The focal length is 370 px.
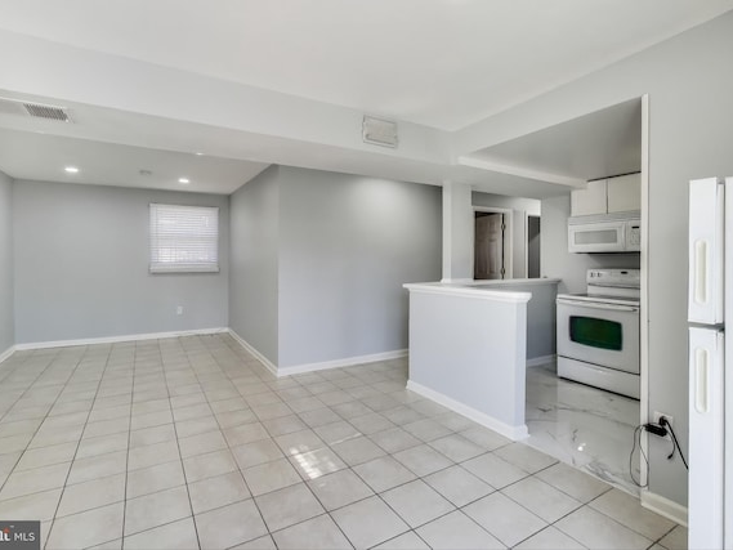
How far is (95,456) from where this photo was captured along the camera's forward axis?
2549 mm

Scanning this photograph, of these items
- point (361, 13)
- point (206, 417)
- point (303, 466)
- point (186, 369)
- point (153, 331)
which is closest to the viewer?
point (361, 13)

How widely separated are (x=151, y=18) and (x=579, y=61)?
8.05 feet

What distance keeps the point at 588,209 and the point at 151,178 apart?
18.6 feet

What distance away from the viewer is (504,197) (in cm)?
620

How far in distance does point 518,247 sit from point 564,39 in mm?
4587

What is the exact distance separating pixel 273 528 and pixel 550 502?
4.94 feet

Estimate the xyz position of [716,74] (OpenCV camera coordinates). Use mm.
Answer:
(1734, -995, 1872)

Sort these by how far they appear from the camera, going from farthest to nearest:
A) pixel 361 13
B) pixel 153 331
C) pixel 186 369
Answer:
pixel 153 331 → pixel 186 369 → pixel 361 13

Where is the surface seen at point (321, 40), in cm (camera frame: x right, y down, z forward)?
(-26, -132, 211)

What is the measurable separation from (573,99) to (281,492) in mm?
3133

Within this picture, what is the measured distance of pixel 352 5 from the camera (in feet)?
5.97

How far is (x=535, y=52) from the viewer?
7.34 feet

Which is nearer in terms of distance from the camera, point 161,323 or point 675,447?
point 675,447

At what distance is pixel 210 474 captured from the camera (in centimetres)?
234

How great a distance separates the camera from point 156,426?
3.02 m

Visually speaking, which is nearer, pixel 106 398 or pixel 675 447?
pixel 675 447

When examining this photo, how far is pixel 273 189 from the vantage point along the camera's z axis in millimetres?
4420

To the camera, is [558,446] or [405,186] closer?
[558,446]

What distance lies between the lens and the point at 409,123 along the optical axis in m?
3.29

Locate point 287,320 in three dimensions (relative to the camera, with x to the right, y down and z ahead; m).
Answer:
(-0.91, 0.52, 4.34)

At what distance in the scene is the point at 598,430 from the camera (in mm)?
2992

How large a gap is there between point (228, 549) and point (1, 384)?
3921mm
